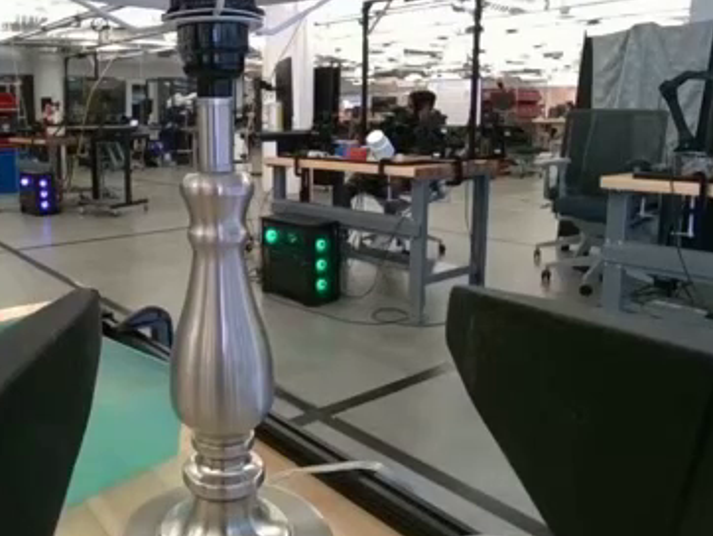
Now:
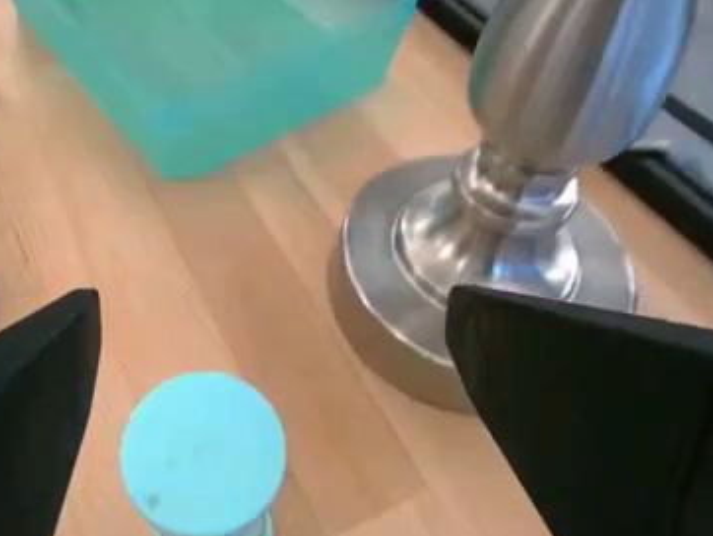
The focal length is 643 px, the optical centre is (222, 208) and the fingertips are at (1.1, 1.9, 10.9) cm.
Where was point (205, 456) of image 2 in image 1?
out of view
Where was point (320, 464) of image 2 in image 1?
out of view
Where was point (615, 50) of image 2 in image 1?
[228, 354]
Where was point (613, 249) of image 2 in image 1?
[320, 523]
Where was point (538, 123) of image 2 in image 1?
[209, 405]
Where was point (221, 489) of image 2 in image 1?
out of view
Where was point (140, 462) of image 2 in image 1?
out of view
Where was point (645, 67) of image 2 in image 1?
[248, 364]
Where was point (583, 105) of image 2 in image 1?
[225, 388]
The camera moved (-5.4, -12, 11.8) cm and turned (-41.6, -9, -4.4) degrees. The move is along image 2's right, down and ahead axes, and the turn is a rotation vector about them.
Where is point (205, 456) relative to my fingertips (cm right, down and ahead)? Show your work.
Match in image 1: out of view, so can't triangulate
Depth by eye ≈ 16.6 cm
Right of the camera = (x − centre x) × depth / focal length = (205 − 222) × 16.6 / 643 = -0.4 cm
Down from the camera = (y − centre y) × depth / focal length = (456 − 208) × 16.6 / 643 = 6.4 cm
From the fingertips = (right, down, depth) − fingertips = (-0.4, 6.4, 16.6) − (1.1, 1.9, 10.9) = (-1.5, 4.5, 5.7) cm
Would the fingertips close on that exact spot? no
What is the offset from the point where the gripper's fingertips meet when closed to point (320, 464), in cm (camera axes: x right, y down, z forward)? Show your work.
Match in image 1: out of view, so can't triangulate
Depth by eye ≈ 26.1 cm
Right of the camera = (x − centre x) × depth / focal length = (320 − 222) × 26.1 / 643 = 4.0 cm
Down from the camera = (y − centre y) × depth / focal length = (464 − 208) × 26.1 / 643 = 10.4 cm
From the fingertips = (right, down, depth) − fingertips = (4.0, 10.4, 26.1) − (1.1, 1.9, 10.9) = (2.9, 8.5, 15.2) cm
Would the fingertips close on that exact spot? no
